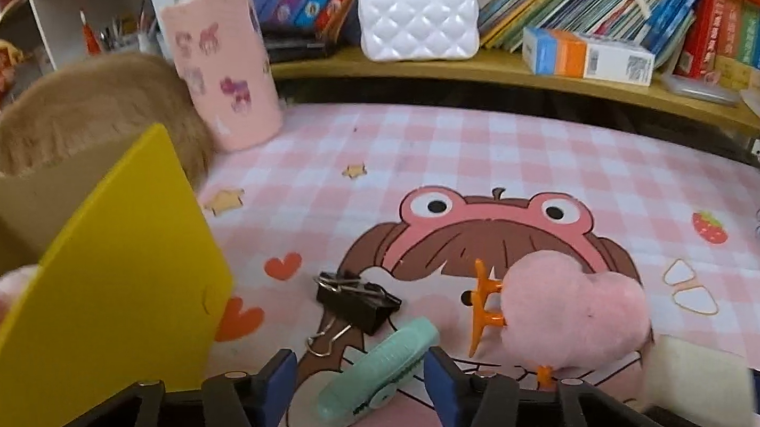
If only a small patch of counter is free, is the mint-green clip at x=378, y=381 the worse one to put there rather than the white quilted purse? Return JSON. -> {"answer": "no"}
Suppose the image is mirrored top-to-bottom; is the pink printed cylinder at x=223, y=64 then positioned higher in it than the pink fluffy chick? Return JSON. -> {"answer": "no"}
Suppose a depth sensor read the white quilted purse as exactly as far away as the black binder clip at x=356, y=301, and the reading for the black binder clip at x=356, y=301 was accurate. Was the reading for the white quilted purse too low or too high? Return JSON. -> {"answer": "too low"}
Would turning the camera to the right make the ginger cat drift toward the edge of the frame? Return JSON. -> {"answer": "yes"}
If the mint-green clip at x=378, y=381 and the pink fluffy chick were swept rightward together in the camera's view, which of the pink fluffy chick or the mint-green clip at x=378, y=381 would be at the back, liable to be bumped from behind? Return JSON. -> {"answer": "the mint-green clip"}
After turning this image a quarter turn clockwise, is the white quilted purse below or above the ginger cat? Return JSON. -> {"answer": "below"}
